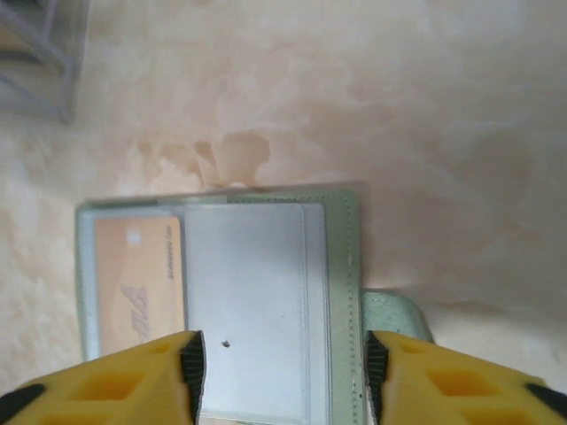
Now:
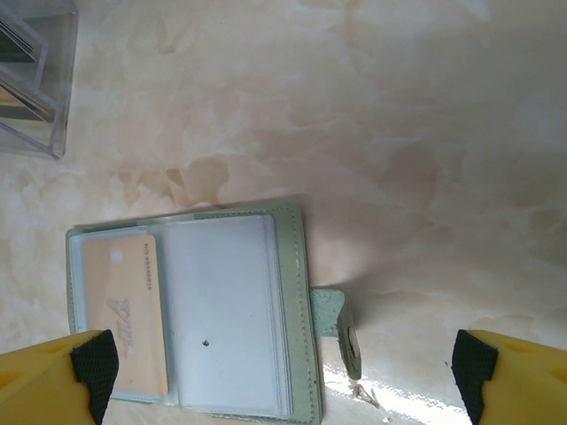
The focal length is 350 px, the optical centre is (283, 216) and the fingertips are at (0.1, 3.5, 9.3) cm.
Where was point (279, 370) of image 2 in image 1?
[313, 379]
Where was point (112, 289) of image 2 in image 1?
[128, 275]
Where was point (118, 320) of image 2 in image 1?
[133, 309]
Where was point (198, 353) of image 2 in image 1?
[217, 354]
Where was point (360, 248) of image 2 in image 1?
[425, 248]
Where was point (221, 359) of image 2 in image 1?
[243, 363]
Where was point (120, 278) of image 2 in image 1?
[137, 263]
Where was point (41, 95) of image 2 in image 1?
[50, 48]
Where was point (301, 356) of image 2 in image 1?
[346, 366]
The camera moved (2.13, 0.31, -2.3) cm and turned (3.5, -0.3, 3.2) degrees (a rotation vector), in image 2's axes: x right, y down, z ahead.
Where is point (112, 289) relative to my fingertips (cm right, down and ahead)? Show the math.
Match in image 1: (128, 275)
Lens distortion: small
Without the rotation = (128, 275) rotated by (-3.5, 0.3, -3.2) degrees = (132, 306)
Shift in x = 132 − 112 = 20 px
Pixels from centre = 132 − 283 = -151 px
Depth = (focal length × move right − pixels from centre × move ahead) ÷ shift = (350 × 2.13 − (-151) × (-2.3)) ÷ 20 = (745.5 − 347.3) ÷ 20 = 398.2 ÷ 20 = 19.9 cm
Right of the camera = (x − centre x) × depth ÷ focal length = (112 − 283) × 19.9 ÷ 350 = -9.7 cm
Down from the camera = (y − centre y) × depth ÷ focal length = (289 − 216) × 19.9 ÷ 350 = 4.2 cm
From the fingertips = (right, down, depth) − fingertips = (-9.7, 4.2, 19.9) − (0.1, 3.5, 9.3) = (-9.8, 0.7, 10.6) cm
If I closed now, would that point be between the fingertips? no
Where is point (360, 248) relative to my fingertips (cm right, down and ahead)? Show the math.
Match in image 1: (425, 248)
Lens distortion: small
Without the rotation = (425, 248) rotated by (-3.5, 0.3, -3.2) degrees = (430, 262)
Shift in x = 430 − 360 = 70 px
Pixels from centre = 430 − 283 = 147 px
Depth = (focal length × move right − pixels from centre × move ahead) ÷ shift = (350 × 2.13 − 147 × (-2.3)) ÷ 70 = (745.5 − (-338.1)) ÷ 70 = 1083.6 ÷ 70 = 15.5 cm
Right of the camera = (x − centre x) × depth ÷ focal length = (360 − 283) × 15.5 ÷ 350 = 3.4 cm
Down from the camera = (y − centre y) × depth ÷ focal length = (248 − 216) × 15.5 ÷ 350 = 1.4 cm
From the fingertips = (right, down, depth) − fingertips = (3.4, 1.4, 15.5) − (0.1, 3.5, 9.3) = (3.3, -2.1, 6.2) cm
If I closed now, would that point be between the fingertips? no
